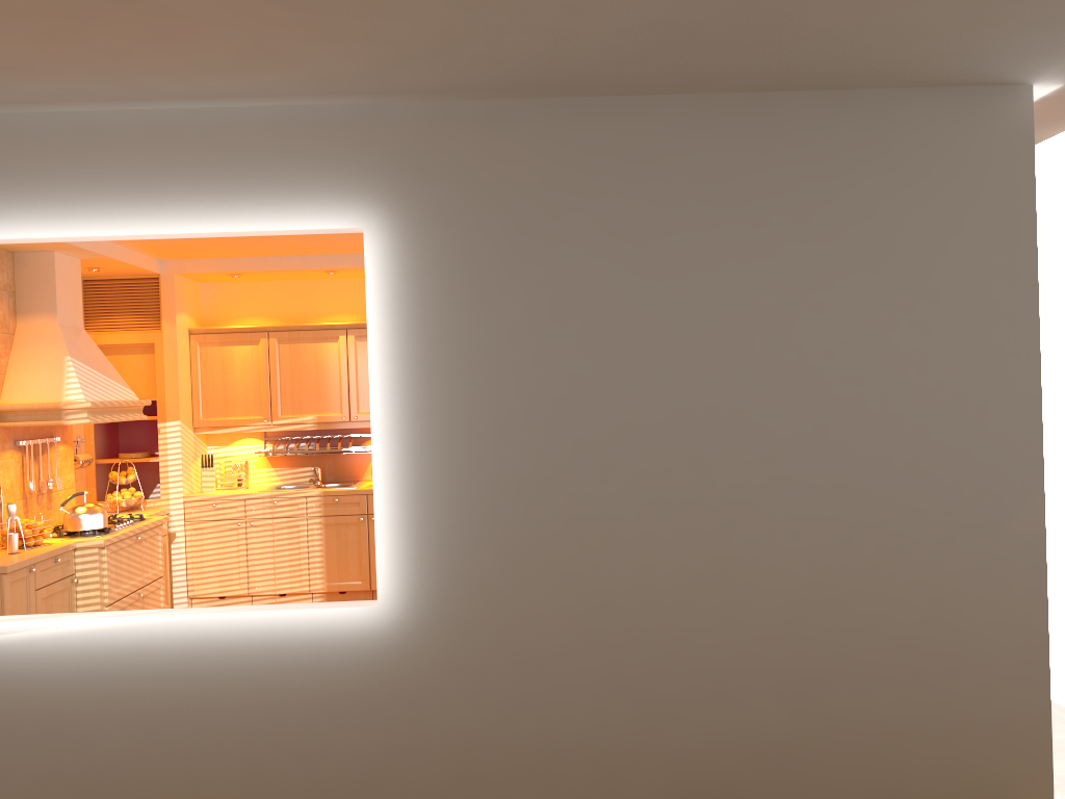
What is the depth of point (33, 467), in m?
5.66
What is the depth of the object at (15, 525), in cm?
493.0
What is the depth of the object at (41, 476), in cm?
576.5
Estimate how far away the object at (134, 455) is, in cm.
695.2
